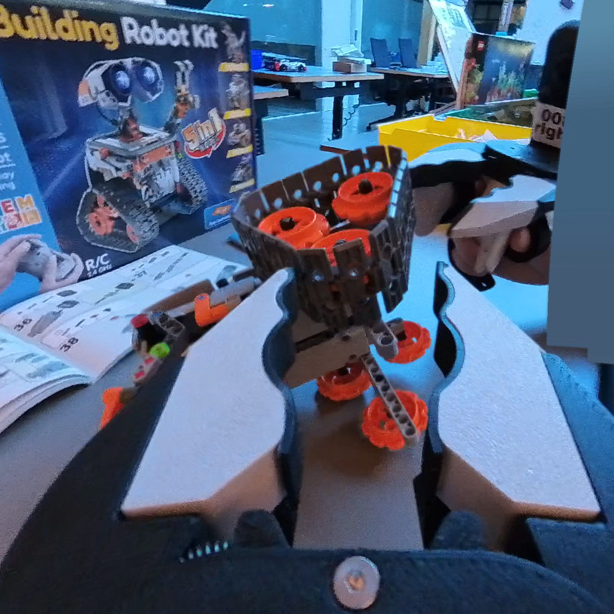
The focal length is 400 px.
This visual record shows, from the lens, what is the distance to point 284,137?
13.970 feet

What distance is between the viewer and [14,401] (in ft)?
0.86

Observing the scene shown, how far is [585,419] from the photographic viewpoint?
0.225 feet

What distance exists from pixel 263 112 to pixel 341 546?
2.52 meters

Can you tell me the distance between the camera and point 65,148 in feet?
1.16

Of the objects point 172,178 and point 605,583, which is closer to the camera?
point 605,583

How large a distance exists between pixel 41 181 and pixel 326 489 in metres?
0.32

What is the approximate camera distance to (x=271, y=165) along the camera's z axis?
2.600 ft

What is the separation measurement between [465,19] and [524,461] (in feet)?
5.61

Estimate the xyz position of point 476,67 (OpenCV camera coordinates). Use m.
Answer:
(0.466, -0.655, 1.020)

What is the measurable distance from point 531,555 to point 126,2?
447mm

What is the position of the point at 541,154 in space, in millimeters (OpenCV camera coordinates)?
(178, -116, 275)

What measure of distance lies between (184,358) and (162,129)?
380mm

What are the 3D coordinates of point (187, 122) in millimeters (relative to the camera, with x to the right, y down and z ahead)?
(-118, -190, 431)

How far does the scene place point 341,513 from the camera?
0.670 feet

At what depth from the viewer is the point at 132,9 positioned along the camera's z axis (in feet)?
1.17

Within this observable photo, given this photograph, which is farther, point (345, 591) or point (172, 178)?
point (172, 178)

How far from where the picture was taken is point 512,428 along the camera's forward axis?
69 millimetres

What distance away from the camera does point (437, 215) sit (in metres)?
0.29

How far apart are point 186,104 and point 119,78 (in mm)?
71
